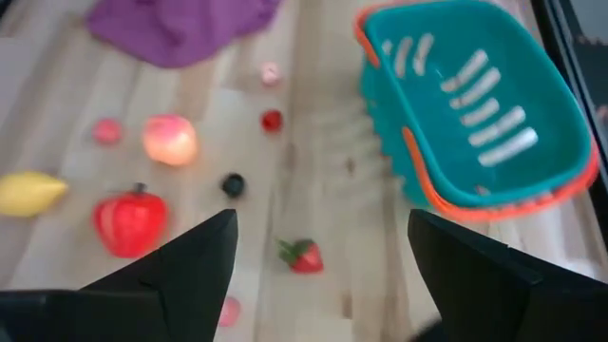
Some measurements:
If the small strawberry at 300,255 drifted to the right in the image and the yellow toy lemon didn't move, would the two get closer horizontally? no
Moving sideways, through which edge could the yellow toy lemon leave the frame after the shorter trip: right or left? left
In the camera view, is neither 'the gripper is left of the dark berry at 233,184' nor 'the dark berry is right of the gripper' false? no
